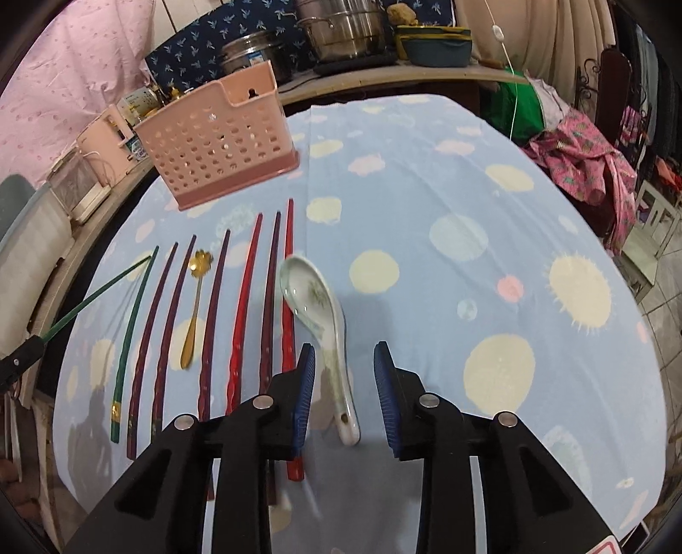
1. Which is nearest the camera out of the spot at (197, 123) and the spot at (360, 86)? Answer in a sentence.
The spot at (197, 123) is the nearer one.
2. Which is nearest the camera out of the spot at (347, 416) and the spot at (286, 131)? Answer in a sentence.
The spot at (347, 416) is the nearer one.
3. Which is nearest the camera out of the spot at (385, 493) and the spot at (491, 373)? Answer in a sentence.
The spot at (385, 493) is the nearer one.
4. How far is the spot at (197, 123) away from the spot at (360, 86)? Answer in a sentence.
It's about 49.8 centimeters.
